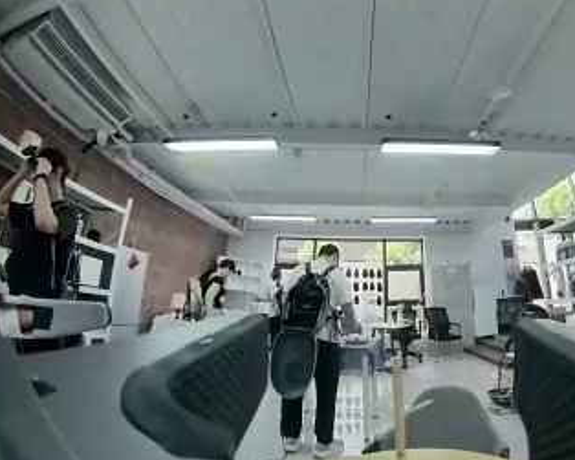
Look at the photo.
Q: Compute the depth difference, point x=394, y=175 minus point x=466, y=37.
A: approximately 235 centimeters
Q: 20 centimeters — is the mug tree seen at x=400, y=442 closer than that to the camera?
A: no
Q: please estimate depth for point x=462, y=369
A: approximately 371 centimeters
Q: How far is the mug tree seen at x=400, y=442 away from point x=394, y=175?
A: approximately 367 centimeters
